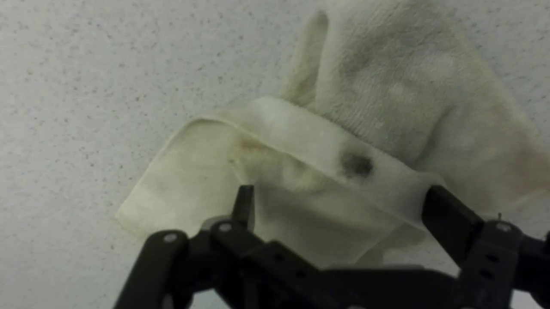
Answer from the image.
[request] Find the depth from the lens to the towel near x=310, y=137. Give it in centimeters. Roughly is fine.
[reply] 17
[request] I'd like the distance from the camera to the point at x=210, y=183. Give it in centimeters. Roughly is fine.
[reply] 21
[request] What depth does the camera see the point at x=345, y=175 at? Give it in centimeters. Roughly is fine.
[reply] 17
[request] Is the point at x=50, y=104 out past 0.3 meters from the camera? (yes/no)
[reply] no
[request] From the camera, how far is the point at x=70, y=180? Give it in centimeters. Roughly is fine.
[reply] 23
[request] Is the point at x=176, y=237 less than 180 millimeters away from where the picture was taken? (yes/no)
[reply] yes
